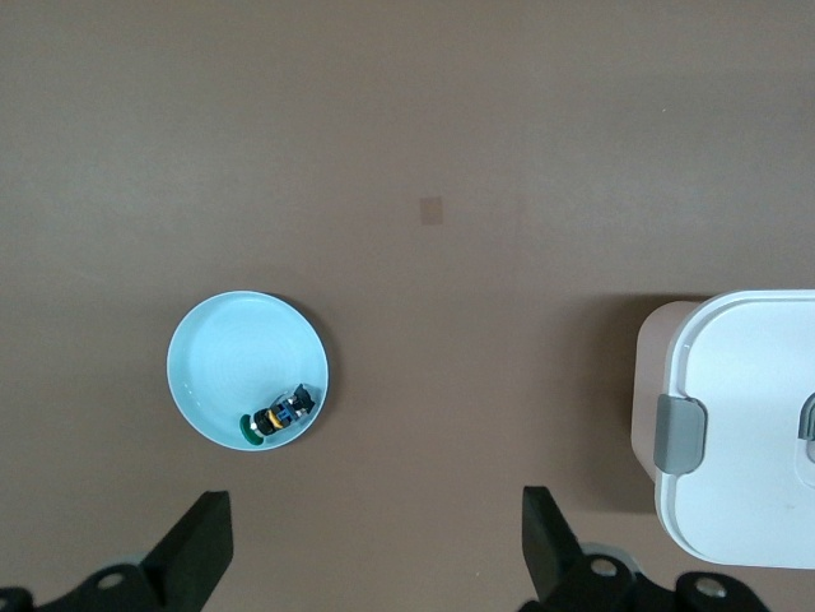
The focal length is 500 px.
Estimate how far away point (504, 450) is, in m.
0.571
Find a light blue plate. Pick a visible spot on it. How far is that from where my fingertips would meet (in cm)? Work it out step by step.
Where the fingertips would meet: at (380, 498), depth ≈ 16.4 cm
Light blue plate: at (242, 351), depth ≈ 56.9 cm
Ahead = object depth - fingertip depth = 56.9 - 16.4 = 40.5 cm
Right of the fingertips ≈ -18.5 cm
Down from the fingertips ≈ -1.6 cm
Total distance = √(ahead² + right² + down²) = √(40.5² + (-18.5)² + (-1.6)²) = 44.6 cm
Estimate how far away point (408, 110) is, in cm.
52.5
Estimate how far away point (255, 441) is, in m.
0.555
